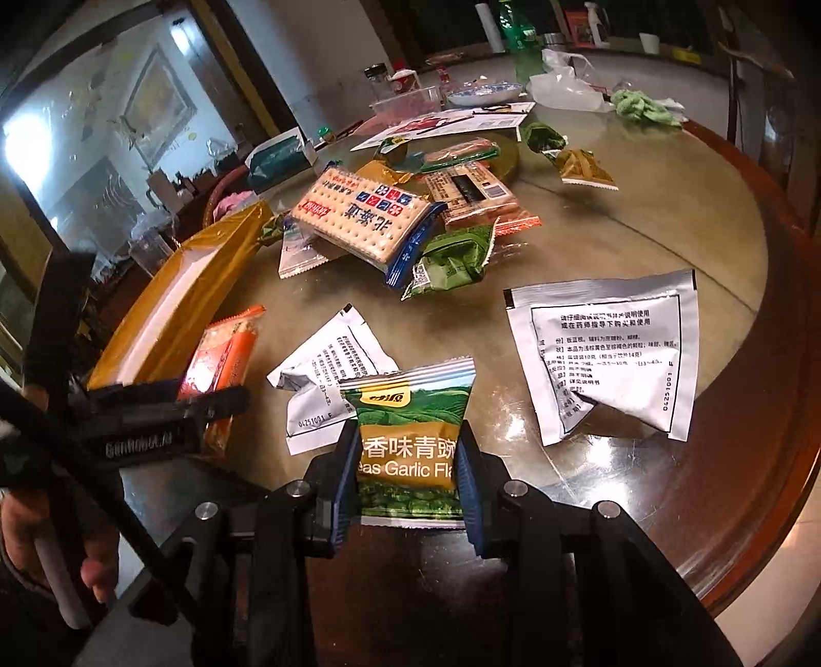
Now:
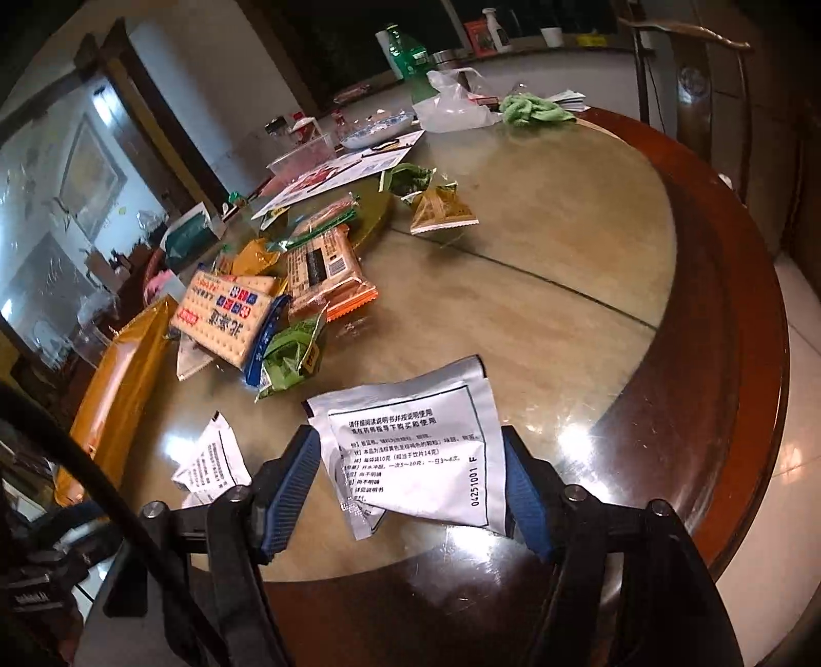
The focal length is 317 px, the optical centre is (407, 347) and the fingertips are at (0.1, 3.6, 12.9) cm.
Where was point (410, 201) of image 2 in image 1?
[554, 156]
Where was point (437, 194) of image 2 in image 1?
[583, 155]
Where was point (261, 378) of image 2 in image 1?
[417, 275]
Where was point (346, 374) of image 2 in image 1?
[491, 294]
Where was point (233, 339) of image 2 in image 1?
[377, 235]
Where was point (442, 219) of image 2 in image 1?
[589, 178]
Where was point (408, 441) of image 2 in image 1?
[616, 340]
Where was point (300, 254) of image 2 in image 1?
[441, 177]
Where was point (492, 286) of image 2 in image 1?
[627, 246]
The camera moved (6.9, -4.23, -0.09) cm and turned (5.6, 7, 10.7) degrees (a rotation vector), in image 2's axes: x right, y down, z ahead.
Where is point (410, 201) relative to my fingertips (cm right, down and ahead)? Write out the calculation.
In image 1: (554, 156)
Lens distortion: too large to triangulate
Estimated depth ≈ 25.9 cm
Right of the camera ≈ 0.3 cm
Down from the camera ≈ -12.9 cm
From the fingertips = (right, down, depth) − fingertips = (0.3, -12.9, 25.9) − (0.1, 3.6, 12.9) = (0.2, -16.5, 13.0) cm
Would the fingertips close on that exact spot? no
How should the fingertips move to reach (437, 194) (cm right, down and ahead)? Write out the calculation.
In image 1: (583, 155)
Lens distortion: too large to triangulate
Estimated depth ≈ 24.0 cm
Right of the camera ≈ 2.5 cm
Down from the camera ≈ -12.7 cm
From the fingertips = (right, down, depth) − fingertips = (2.5, -12.7, 24.0) − (0.1, 3.6, 12.9) = (2.4, -16.3, 11.1) cm
Would the fingertips close on that exact spot? no
